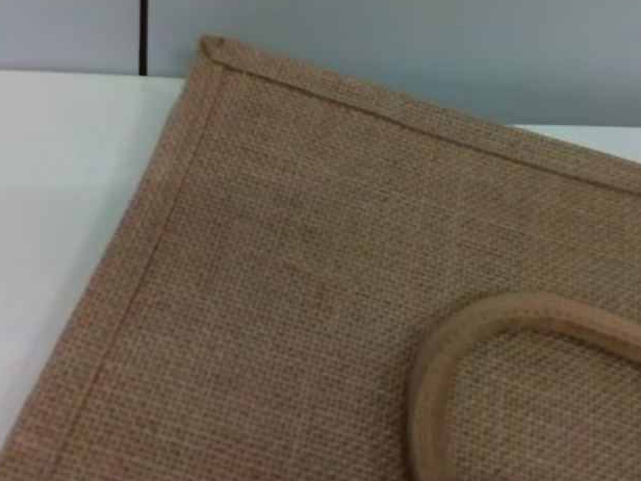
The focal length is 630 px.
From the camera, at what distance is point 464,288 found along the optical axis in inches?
12.49

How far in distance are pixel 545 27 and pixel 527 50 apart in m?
0.017

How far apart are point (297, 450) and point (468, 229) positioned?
0.478 feet

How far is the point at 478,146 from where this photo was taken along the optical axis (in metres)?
0.359

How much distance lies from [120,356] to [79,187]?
0.099 meters

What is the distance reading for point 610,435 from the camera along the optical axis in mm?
290

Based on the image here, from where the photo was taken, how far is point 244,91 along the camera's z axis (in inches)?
13.73

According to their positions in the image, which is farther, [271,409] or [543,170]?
[543,170]

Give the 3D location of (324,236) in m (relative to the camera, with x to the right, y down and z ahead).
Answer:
(0.002, -0.002, 0.324)

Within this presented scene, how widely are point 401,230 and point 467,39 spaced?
0.117 m

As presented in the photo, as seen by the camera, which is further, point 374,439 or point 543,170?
point 543,170

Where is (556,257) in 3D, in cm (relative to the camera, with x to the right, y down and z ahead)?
(12.3, 0.9, 33.3)

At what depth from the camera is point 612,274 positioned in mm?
334

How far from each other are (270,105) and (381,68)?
0.239ft

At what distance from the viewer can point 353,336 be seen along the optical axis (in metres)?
0.297

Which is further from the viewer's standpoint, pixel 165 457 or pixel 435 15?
pixel 435 15

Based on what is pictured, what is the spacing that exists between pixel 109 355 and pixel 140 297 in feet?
0.098

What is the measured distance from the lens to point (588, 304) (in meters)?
0.321

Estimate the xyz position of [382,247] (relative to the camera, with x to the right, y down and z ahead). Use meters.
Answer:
(0.032, 0.003, 0.326)

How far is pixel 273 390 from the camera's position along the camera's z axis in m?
0.278

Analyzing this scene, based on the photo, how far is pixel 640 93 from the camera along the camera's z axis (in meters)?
0.401
